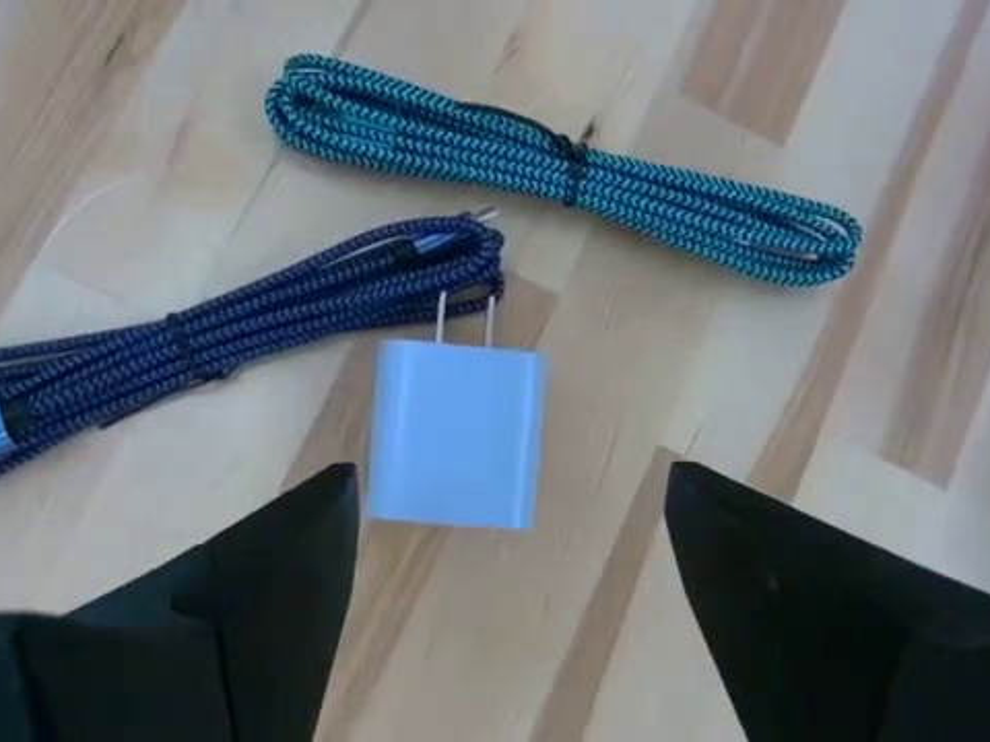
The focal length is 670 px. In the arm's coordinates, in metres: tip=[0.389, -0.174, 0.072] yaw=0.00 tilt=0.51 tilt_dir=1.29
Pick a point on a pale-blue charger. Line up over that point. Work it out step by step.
Pale-blue charger: pixel (454, 431)
Going straight down, the gripper lands at: (468, 487)
Error right in the picture ≈ -0.003 m
Error up in the picture ≈ 0.013 m
Picture right, in the arm's axes = (cos(yaw), sin(yaw)) = (cos(0.00), sin(0.00)) = (1.000, 0.000)
Picture up, in the arm's axes = (-sin(yaw), cos(yaw)) = (0.000, 1.000)
Move = error right · picture right + error up · picture up = -0.003 · (1.000, 0.000) + 0.013 · (0.000, 1.000) = (-0.003, 0.013) m
Target = tip + move = (0.389, -0.174) + (-0.003, 0.013) = (0.386, -0.161) m
Distance to move = √((-0.003)² + 0.013²) = 0.013 m
Lined up before the move (within 0.02 m)? 0.013 < 0.02, so yes
